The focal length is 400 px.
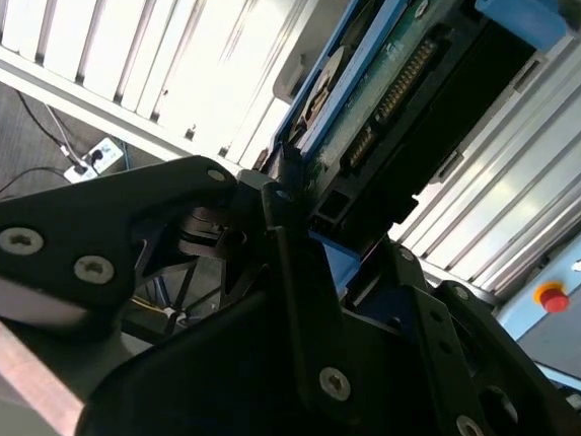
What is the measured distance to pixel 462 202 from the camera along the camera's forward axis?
46.6 centimetres

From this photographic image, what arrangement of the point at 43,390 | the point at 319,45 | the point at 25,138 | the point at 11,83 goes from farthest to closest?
the point at 25,138 > the point at 11,83 > the point at 319,45 > the point at 43,390

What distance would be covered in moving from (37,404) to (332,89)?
0.445 feet

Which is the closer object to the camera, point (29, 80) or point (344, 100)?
point (344, 100)

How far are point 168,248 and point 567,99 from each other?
0.448m

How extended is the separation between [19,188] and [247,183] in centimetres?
165.5

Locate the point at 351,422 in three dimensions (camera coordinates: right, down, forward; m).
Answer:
(0.009, 0.031, 0.060)

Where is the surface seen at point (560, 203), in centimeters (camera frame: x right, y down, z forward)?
(31.6, -1.7, 46.2)

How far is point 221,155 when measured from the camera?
448mm

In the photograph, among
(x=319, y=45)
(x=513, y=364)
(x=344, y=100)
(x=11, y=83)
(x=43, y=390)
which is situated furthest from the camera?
(x=11, y=83)

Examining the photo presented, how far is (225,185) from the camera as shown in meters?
0.109

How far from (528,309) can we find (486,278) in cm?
6.1

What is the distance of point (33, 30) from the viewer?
1.252ft

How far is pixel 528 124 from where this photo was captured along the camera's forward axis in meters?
0.413

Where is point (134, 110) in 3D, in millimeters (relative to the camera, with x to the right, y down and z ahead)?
(-164, -114, 422)

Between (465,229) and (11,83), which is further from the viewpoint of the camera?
(465,229)

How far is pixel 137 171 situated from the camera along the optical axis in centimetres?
9.6

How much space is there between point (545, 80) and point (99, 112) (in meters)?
0.457

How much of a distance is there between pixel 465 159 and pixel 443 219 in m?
0.079

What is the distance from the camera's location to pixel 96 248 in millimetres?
72

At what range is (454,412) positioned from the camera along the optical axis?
7.1cm

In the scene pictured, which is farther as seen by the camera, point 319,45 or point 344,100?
point 319,45

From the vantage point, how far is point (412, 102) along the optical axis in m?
0.099
